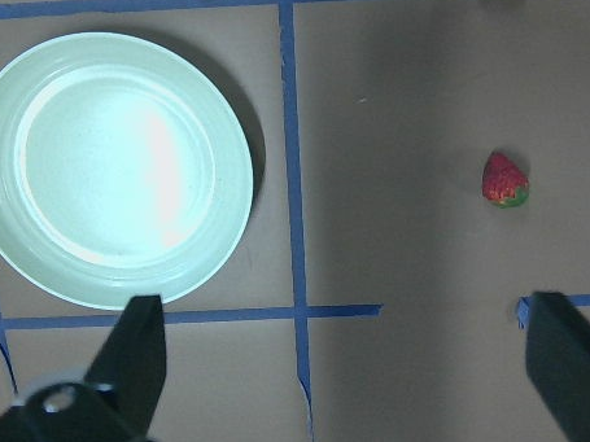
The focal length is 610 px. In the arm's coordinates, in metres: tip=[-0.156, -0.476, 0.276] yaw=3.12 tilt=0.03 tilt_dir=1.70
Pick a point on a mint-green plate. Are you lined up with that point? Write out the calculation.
Mint-green plate: at (110, 167)
Spot straight below the gripper: (324, 127)
Offset right in the image ~ -0.152 m
Offset up in the image ~ -0.027 m
Image right, in the arm's axes = (cos(yaw), sin(yaw)) = (cos(3.12), sin(3.12)) = (-1.000, 0.022)
Image up, in the arm's axes = (-sin(yaw), cos(yaw)) = (-0.022, -1.000)
Move = offset right * image right + offset up * image up = -0.152 * (-1.000, 0.022) + (-0.027) * (-0.022, -1.000) = (0.153, 0.024) m
Goal = tip + move = (-0.156, -0.476) + (0.153, 0.024) = (-0.003, -0.452) m
Length of the move = sqrt(0.153**2 + 0.024**2) = 0.155 m
Lined up (within 0.02 m)? 0.155 >= 0.02, so no
